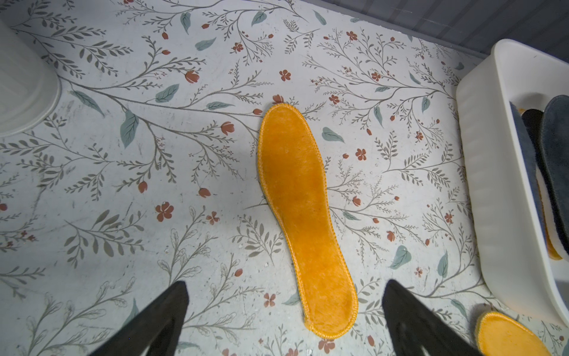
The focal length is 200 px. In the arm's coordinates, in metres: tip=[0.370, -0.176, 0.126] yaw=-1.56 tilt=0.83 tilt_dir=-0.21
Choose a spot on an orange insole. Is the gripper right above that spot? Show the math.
Orange insole: at (289, 160)
Where the gripper would land: (258, 271)
Offset right in the image ≈ 0.031 m
Offset up in the image ≈ 0.112 m
Image right, in the arm's axes = (cos(yaw), sin(yaw)) = (cos(-1.56), sin(-1.56)) = (0.011, -1.000)
Image up, in the arm's axes = (-sin(yaw), cos(yaw)) = (1.000, 0.011)
Move = offset right × image right + offset up × image up = 0.031 × (0.011, -1.000) + 0.112 × (1.000, 0.011) = (0.112, -0.030) m
Target = tip + move = (0.370, -0.176) + (0.112, -0.030) = (0.482, -0.206) m
Length of the move = √(0.112² + (-0.030)²) = 0.116 m
Lined up (within 0.02 m)? 0.116 ≥ 0.02, so no
